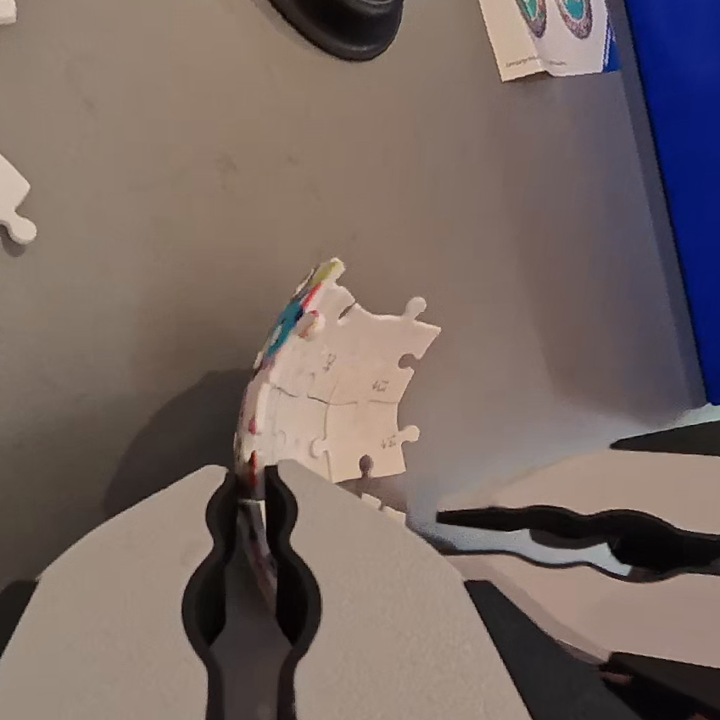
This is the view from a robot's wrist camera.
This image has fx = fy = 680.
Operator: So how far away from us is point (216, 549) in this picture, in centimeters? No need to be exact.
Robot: approximately 10 cm
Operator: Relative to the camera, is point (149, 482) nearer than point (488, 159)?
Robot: yes
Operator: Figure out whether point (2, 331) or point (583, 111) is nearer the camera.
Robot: point (2, 331)
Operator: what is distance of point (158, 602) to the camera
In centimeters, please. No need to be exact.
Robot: approximately 8 cm
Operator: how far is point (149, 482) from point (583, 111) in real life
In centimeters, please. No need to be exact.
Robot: approximately 34 cm
